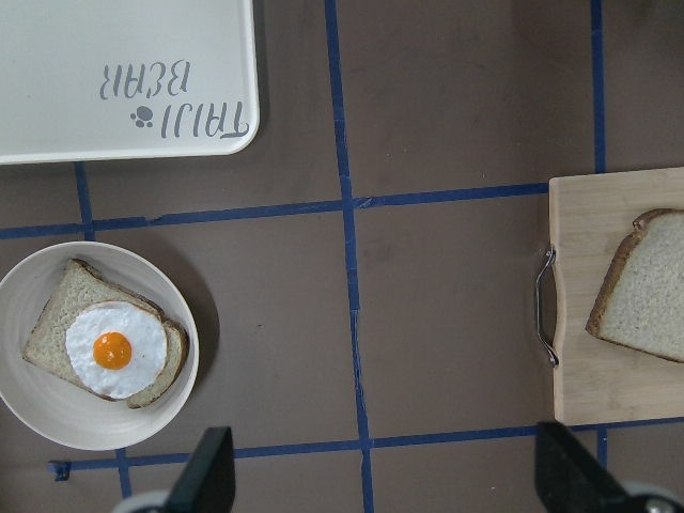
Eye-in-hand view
How far in the gripper's pointing direction does the plate at [65, 414] lie beyond the fingertips?
[1] 1196 millimeters
[2] 756 millimeters
[3] 301 millimeters
[4] 477 millimeters
[3] 301 millimeters
How much farther forward along the gripper's pointing direction is the bread at [637, 314] than the fingertips?
[1] 458 millimeters
[2] 724 millimeters
[3] 290 millimeters
[3] 290 millimeters
How much do the fingers need to go left or right to get in line with the bread at [637, 314]?
[1] right 253 millimeters
[2] left 253 millimeters
[1] right 253 millimeters
which way to nudge the arm for the plate at [65, 414], left or right
[1] right
[2] left
[2] left
